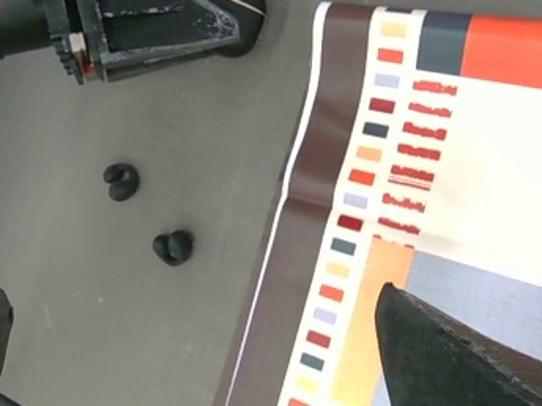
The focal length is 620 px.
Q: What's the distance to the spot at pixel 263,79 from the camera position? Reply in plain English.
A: The z-distance from the camera to the spot at pixel 263,79 is 39.0cm.
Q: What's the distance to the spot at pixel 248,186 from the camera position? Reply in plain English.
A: The z-distance from the camera to the spot at pixel 248,186 is 38.8cm.
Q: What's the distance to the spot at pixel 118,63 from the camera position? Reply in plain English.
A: The z-distance from the camera to the spot at pixel 118,63 is 33.0cm.
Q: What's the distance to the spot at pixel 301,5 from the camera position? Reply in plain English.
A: The z-distance from the camera to the spot at pixel 301,5 is 38.4cm.
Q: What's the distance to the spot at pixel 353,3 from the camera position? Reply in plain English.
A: The z-distance from the camera to the spot at pixel 353,3 is 37.1cm.
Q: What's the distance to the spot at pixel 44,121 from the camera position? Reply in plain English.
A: The z-distance from the camera to the spot at pixel 44,121 is 45.6cm.
